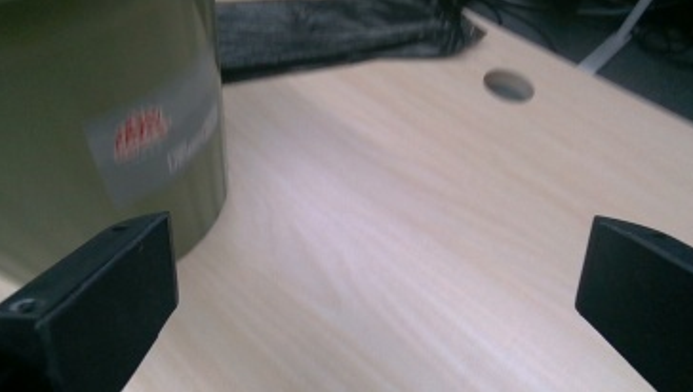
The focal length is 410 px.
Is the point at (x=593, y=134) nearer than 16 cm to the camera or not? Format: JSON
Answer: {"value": false}
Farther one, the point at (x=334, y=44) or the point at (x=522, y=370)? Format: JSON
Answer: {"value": "point at (x=334, y=44)"}
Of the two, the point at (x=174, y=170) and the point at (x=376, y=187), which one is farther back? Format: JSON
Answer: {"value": "point at (x=376, y=187)"}
